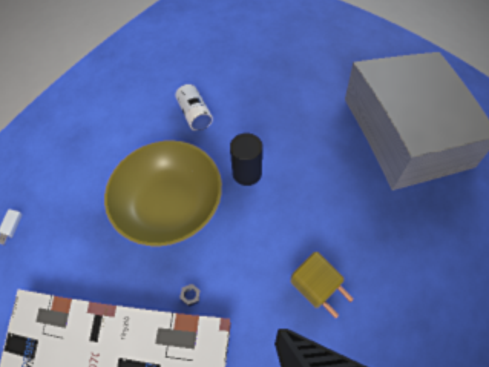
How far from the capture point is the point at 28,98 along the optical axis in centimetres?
142.5

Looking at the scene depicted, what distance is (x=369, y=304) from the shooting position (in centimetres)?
29.9

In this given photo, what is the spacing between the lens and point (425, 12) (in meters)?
1.671

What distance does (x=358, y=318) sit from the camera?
0.961ft

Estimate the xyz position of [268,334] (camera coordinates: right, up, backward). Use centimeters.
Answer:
(2.5, -12.4, -28.8)

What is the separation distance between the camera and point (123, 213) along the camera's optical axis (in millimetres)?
330

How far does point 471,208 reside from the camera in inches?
13.55

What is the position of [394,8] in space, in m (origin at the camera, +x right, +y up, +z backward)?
(0.834, 0.902, -1.677)

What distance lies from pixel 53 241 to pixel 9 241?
5.7 centimetres

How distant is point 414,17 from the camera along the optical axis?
1.642m

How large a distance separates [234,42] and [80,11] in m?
1.770

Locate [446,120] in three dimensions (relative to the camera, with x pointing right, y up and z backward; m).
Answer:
(0.205, 0.064, -0.325)

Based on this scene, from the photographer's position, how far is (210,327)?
0.271 meters

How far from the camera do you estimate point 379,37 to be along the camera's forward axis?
1.565 feet
